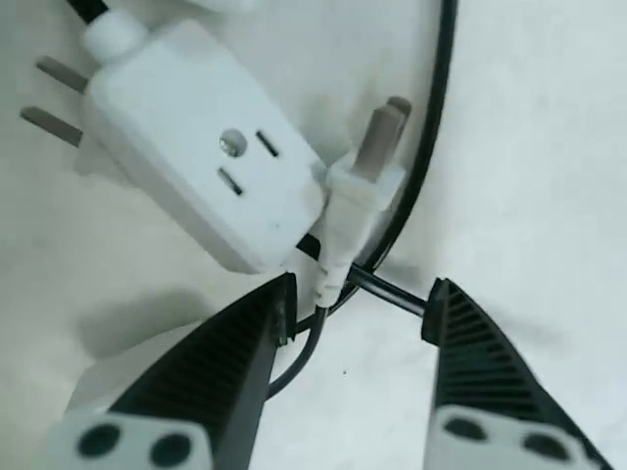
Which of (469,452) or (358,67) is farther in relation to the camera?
(358,67)

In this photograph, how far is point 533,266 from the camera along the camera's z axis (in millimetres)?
126

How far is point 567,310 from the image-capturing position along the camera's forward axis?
0.436 feet

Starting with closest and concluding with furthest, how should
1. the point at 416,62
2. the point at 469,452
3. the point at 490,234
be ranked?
the point at 469,452
the point at 416,62
the point at 490,234

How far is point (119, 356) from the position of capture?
0.481 feet

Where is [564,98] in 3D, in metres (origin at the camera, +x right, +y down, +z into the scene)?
(0.060, -0.030, 0.104)

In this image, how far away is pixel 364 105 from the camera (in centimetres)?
10.7

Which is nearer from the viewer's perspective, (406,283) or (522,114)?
(522,114)

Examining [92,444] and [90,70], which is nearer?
[92,444]

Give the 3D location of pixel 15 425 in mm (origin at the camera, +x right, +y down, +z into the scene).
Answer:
(-114, 76, 172)

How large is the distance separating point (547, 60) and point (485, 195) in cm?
3.4

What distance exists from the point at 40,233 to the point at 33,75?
45 mm

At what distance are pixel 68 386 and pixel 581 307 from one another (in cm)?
17.1

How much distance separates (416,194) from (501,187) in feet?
0.071

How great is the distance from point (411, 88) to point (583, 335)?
0.095 meters

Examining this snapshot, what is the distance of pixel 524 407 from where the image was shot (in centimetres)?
8.1

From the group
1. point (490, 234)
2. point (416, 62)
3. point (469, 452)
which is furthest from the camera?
point (490, 234)

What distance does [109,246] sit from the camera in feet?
0.424

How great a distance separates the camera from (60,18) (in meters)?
0.100

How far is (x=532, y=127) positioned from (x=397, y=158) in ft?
0.106

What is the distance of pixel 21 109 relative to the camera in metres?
0.110

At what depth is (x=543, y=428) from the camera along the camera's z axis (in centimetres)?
7.5

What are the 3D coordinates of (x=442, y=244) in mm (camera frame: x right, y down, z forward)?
(37, 4, 124)
